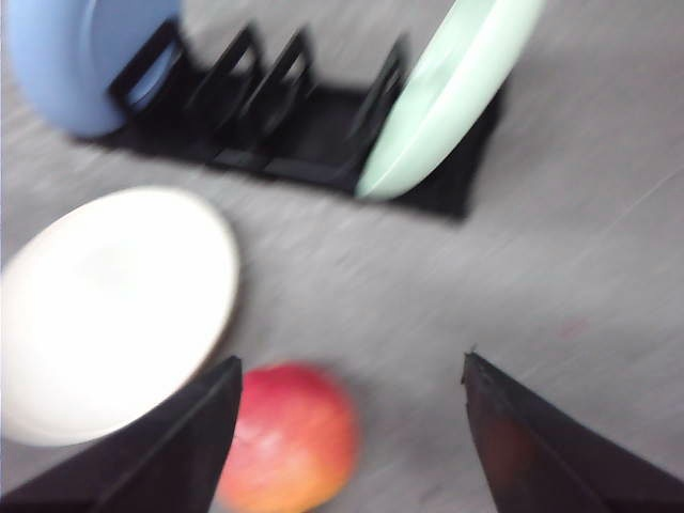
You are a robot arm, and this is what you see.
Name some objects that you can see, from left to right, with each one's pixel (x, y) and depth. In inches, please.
1. white plate: [115, 305], 14.7 in
2. black dish rack: [280, 120], 15.9 in
3. red apple: [294, 447], 8.9 in
4. light green plate: [477, 46], 8.7 in

